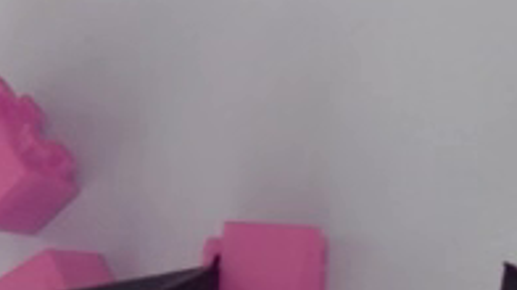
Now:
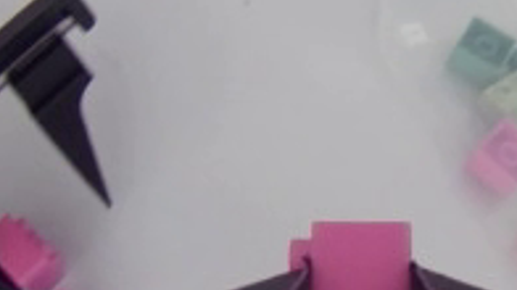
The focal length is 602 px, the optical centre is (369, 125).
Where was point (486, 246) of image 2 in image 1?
out of view
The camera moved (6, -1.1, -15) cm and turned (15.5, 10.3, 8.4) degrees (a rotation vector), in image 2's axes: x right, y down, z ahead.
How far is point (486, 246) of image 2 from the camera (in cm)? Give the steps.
Same point in image 1: out of view, so can't triangulate
Estimated depth ≈ 31.7 cm
